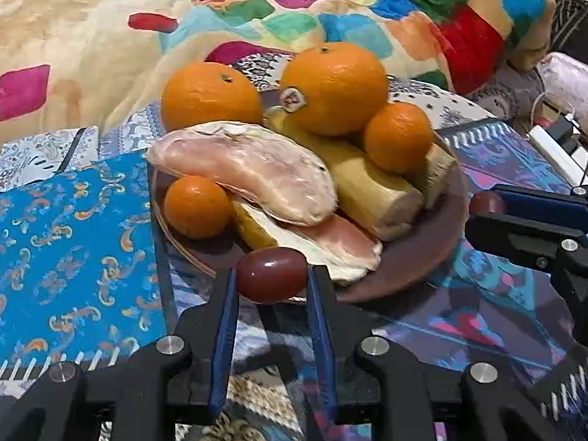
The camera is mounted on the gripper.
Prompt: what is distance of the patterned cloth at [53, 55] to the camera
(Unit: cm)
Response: 43.2 cm.

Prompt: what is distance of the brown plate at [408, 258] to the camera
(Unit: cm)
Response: 17.3 cm.

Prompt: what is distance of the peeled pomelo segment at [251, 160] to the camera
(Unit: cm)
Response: 18.6 cm.

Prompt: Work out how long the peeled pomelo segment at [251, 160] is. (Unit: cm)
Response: Maybe 9.6 cm.

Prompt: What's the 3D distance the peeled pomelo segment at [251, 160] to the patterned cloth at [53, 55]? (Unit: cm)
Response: ~43.5 cm

